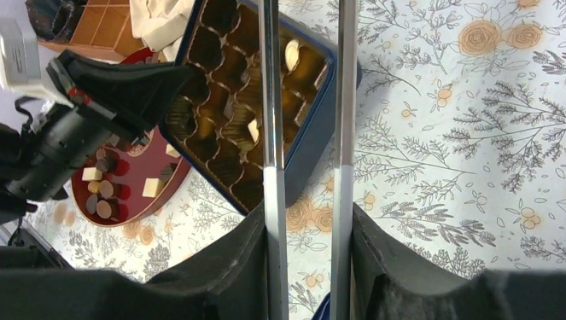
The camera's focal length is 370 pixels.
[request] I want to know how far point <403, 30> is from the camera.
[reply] 40.5 cm or so.
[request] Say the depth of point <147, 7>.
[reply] I'd estimate 65.2 cm.
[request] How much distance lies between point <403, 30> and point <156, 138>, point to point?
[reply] Around 39.7 cm.
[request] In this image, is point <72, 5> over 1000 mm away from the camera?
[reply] No.
